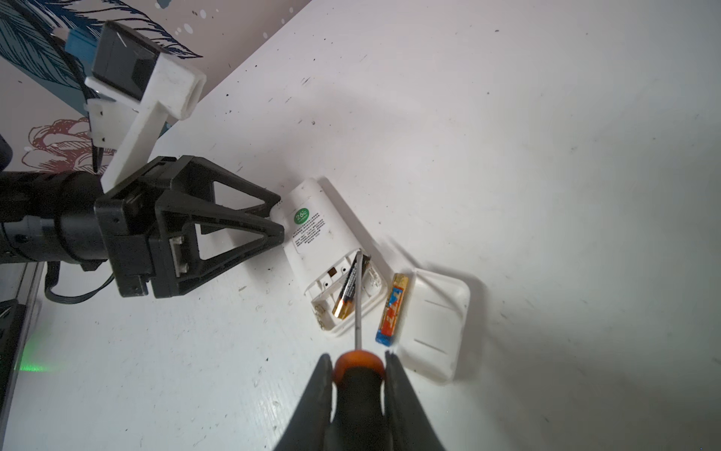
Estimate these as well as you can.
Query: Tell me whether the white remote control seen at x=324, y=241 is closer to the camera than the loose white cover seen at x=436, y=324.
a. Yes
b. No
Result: b. No
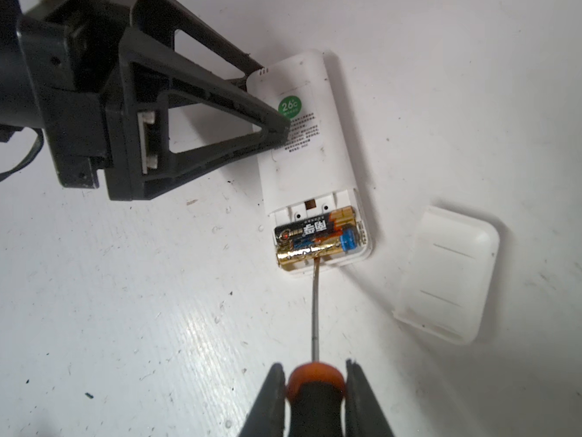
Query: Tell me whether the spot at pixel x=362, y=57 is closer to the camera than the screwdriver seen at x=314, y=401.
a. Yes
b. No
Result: b. No
